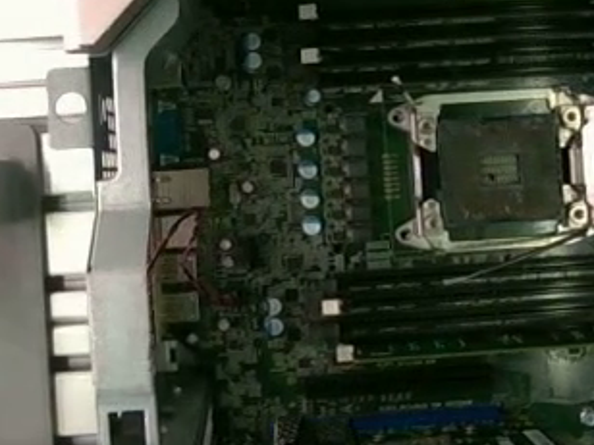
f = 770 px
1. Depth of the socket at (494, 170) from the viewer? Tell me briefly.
It's about 0.367 m away.
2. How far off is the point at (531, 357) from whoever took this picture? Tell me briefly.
Close to 0.377 m.
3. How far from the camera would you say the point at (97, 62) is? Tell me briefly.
Maybe 0.223 m.
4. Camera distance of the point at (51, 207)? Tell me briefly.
Maybe 0.376 m.
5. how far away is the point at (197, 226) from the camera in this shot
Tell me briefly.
0.339 m.
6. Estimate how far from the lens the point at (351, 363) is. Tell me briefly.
Somewhere near 0.366 m.
